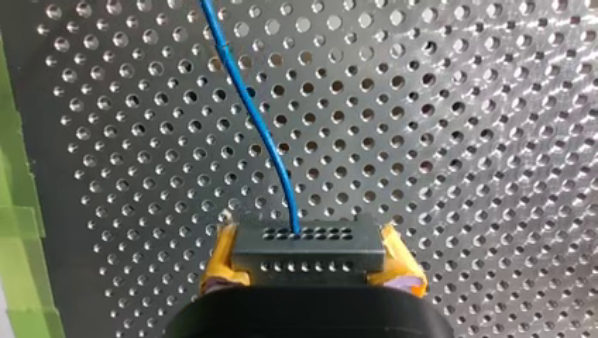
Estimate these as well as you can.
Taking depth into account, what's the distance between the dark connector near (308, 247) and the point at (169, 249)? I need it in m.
0.24 m

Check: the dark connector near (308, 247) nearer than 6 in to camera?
Yes

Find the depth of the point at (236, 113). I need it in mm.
297 mm

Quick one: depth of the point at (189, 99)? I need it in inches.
12 in

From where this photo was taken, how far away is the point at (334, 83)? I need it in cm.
29 cm

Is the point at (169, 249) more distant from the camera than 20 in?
No

